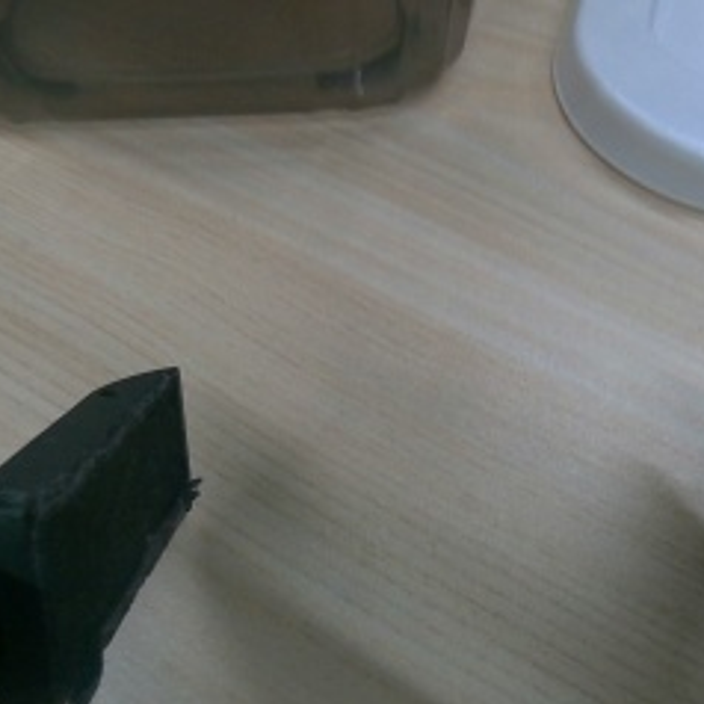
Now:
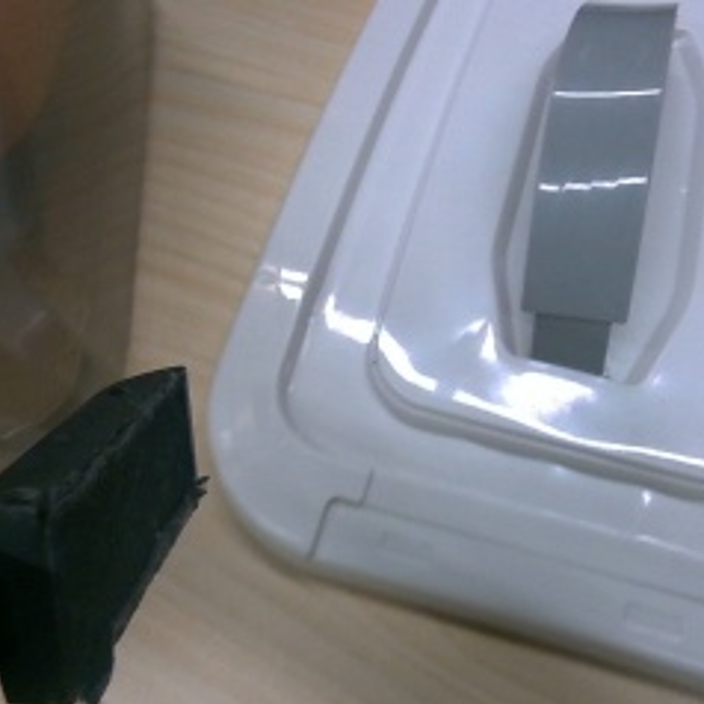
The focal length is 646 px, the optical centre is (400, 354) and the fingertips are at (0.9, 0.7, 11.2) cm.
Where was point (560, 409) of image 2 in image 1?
out of view
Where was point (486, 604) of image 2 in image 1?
out of view
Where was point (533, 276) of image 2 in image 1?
out of view
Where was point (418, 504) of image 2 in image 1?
out of view
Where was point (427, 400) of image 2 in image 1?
out of view
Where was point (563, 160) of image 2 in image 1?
out of view
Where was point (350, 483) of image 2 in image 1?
out of view
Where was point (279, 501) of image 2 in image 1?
[678, 113]
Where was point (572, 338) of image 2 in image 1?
out of view
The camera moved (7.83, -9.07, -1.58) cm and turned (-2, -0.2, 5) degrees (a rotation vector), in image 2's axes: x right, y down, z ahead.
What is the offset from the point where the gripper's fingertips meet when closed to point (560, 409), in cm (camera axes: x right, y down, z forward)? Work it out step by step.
Same point in image 1: out of view, so can't triangulate
Estimated depth: about 15.2 cm
Right of the camera = (x - centre x) * depth / focal length = (560 - 400) * 15.2 / 646 = 3.8 cm
Down from the camera = (y - centre y) * depth / focal length = (409 - 354) * 15.2 / 646 = 1.3 cm
From the fingertips = (right, down, depth) - fingertips = (3.8, 1.3, 15.2) - (0.9, 0.7, 11.2) = (2.9, 0.6, 4.0) cm
Between the fingers? no
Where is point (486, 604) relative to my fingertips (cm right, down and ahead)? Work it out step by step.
Same point in image 1: out of view, so can't triangulate
Estimated depth: about 13.8 cm
Right of the camera = (x - centre x) * depth / focal length = (486 - 400) * 13.8 / 646 = 1.8 cm
Down from the camera = (y - centre y) * depth / focal length = (604 - 354) * 13.8 / 646 = 5.3 cm
From the fingertips = (right, down, depth) - fingertips = (1.8, 5.3, 13.8) - (0.9, 0.7, 11.2) = (0.9, 4.6, 2.6) cm
Between the fingers? no
